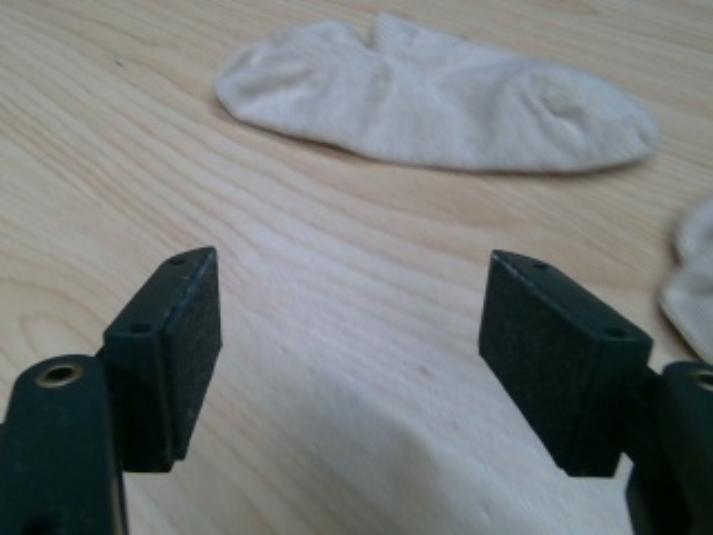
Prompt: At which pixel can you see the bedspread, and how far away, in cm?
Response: This photo doesn't show any bedspread.

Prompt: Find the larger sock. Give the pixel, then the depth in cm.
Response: [442, 94], 21.4 centimeters

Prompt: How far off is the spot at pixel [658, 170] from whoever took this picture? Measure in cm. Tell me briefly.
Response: Approximately 19.8 centimeters.

